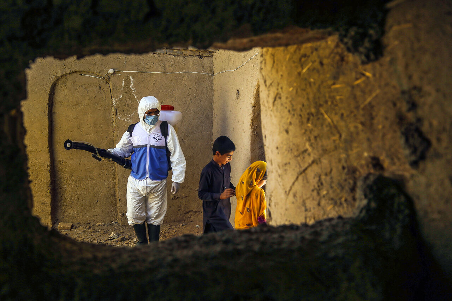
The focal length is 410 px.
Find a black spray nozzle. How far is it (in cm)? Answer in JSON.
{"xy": [98, 151], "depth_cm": 457.3}
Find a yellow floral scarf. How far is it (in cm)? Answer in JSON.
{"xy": [251, 197], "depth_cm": 401.1}
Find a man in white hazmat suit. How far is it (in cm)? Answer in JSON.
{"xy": [149, 169], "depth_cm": 474.7}
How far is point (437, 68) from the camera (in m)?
2.03
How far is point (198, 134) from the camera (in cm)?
601.8
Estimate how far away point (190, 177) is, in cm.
599.0
